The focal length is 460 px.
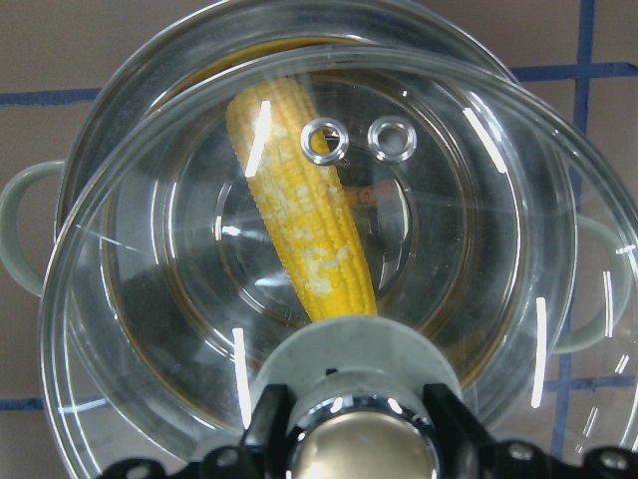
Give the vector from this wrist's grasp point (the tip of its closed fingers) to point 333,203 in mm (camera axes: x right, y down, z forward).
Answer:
(-6, -76, 74)

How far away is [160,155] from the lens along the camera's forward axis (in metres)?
0.204

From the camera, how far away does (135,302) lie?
232 millimetres

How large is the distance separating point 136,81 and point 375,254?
144 mm

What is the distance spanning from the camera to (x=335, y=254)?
243mm

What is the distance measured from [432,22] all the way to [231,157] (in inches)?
4.31

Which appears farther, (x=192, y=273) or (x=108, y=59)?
(x=108, y=59)

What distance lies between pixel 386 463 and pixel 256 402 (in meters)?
0.045

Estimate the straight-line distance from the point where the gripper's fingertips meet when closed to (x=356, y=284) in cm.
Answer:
9.7

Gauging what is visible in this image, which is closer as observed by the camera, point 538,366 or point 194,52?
point 194,52

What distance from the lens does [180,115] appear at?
7.64 inches

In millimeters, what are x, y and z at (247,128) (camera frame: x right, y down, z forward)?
(-34, -51, 214)

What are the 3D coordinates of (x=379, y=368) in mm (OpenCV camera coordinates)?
(18, 40, 144)

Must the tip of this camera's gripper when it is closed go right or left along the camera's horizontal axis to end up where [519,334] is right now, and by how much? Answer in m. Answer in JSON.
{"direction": "right", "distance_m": 0.090}

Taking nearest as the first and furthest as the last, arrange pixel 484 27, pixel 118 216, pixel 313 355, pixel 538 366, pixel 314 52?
pixel 313 355, pixel 314 52, pixel 118 216, pixel 538 366, pixel 484 27

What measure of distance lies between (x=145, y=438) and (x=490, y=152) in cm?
21.2

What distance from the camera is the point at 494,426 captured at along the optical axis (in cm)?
23.7

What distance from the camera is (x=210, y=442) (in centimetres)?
23.1

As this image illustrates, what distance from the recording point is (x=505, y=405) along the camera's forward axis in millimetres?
236

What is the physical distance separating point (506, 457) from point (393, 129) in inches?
6.28

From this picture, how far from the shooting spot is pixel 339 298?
0.822 ft

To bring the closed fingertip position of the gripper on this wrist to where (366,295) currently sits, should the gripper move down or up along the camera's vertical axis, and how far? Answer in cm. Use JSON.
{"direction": "up", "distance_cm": 2.7}

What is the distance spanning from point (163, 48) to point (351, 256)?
13.2 cm

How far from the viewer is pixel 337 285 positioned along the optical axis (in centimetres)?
24.9

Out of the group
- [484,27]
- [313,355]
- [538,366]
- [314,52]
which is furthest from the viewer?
[484,27]

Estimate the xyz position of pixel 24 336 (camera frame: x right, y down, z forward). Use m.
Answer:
(-0.237, 0.078, 0.369)
